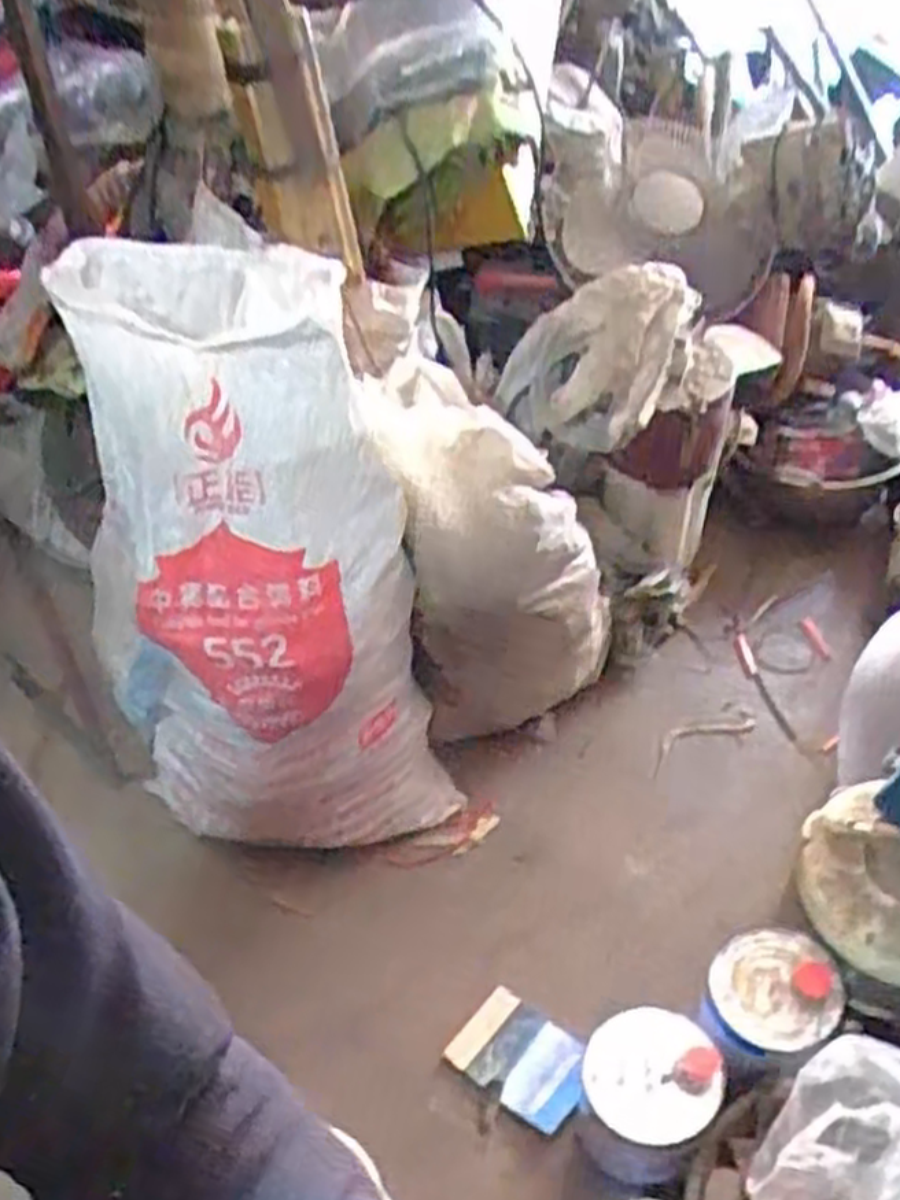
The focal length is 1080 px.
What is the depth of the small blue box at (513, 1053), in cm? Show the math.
Edge pixels: (469, 1019), (579, 1106)
Physical span: about 19.5 cm
Apparent span = sqrt((579 - 469)^2 + (1106 - 1019)^2) = 140 px
Distance from the camera = focal length * physical span / apparent span = 1080 * 19.5 / 140 = 150.4 cm
